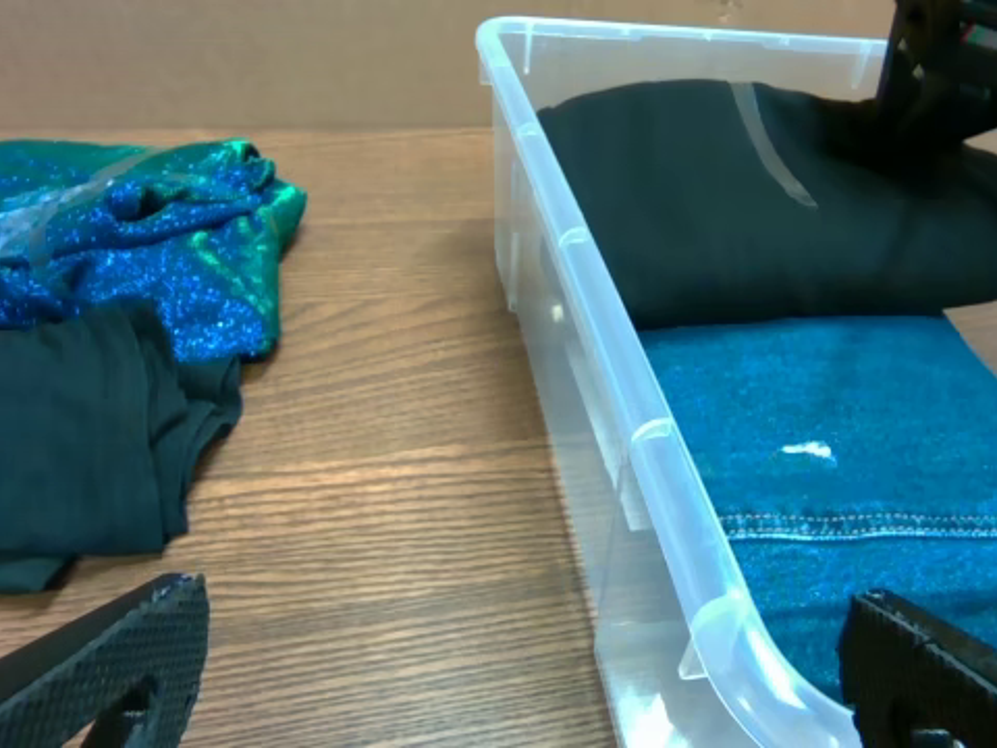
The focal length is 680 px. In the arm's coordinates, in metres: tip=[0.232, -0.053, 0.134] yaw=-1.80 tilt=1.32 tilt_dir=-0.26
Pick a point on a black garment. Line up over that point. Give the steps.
Black garment: at (927, 235)
Spot straight below the gripper: below the picture
Gap right in the picture ≈ 0.181 m
Gap up in the picture ≈ 0.215 m
Picture right, in the arm's axes = (cos(yaw), sin(yaw)) = (cos(-1.80), sin(-1.80)) = (-0.227, -0.974)
Picture up, in the arm's axes = (-sin(yaw), cos(yaw)) = (0.974, -0.227)
Move = gap right * picture right + gap up * picture up = 0.181 * (-0.227, -0.974) + 0.215 * (0.974, -0.227) = (0.168, -0.225) m
New position = tip + move = (0.232, -0.053) + (0.168, -0.225) = (0.400, -0.278) m
Distance to move = sqrt(0.168^2 + (-0.225)^2) = 0.281 m
Already lined up (within 0.02 m)? 0.281 >= 0.02, so no
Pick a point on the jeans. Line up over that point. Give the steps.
Jeans: at (890, 478)
Spot straight below the gripper: below the picture
Gap right in the picture ≈ 0.143 m
Gap up in the picture ≈ 0.112 m
Picture right, in the arm's axes = (cos(yaw), sin(yaw)) = (cos(-1.80), sin(-1.80)) = (-0.227, -0.974)
Picture up, in the arm's axes = (-sin(yaw), cos(yaw)) = (0.974, -0.227)
Move = gap right * picture right + gap up * picture up = 0.143 * (-0.227, -0.974) + 0.112 * (0.974, -0.227) = (0.077, -0.165) m
New position = tip + move = (0.232, -0.053) + (0.077, -0.165) = (0.309, -0.218) m
Distance to move = sqrt(0.077^2 + (-0.165)^2) = 0.182 m
Already lined up (within 0.02 m)? 0.182 >= 0.02, so no
